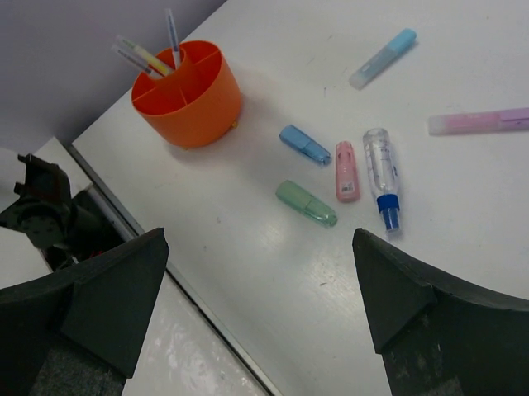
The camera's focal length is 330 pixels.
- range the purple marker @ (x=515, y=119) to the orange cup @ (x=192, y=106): 383 millimeters.
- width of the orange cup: 135 millimeters.
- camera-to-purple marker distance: 359 millimeters.
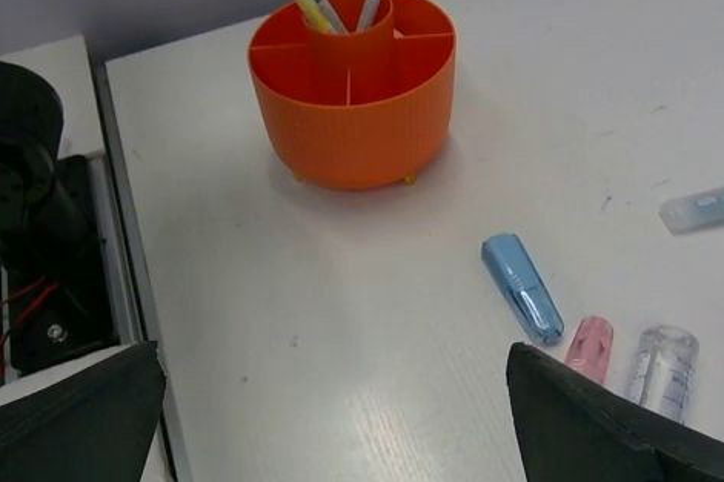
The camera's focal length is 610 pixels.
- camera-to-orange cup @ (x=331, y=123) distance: 395 millimeters.
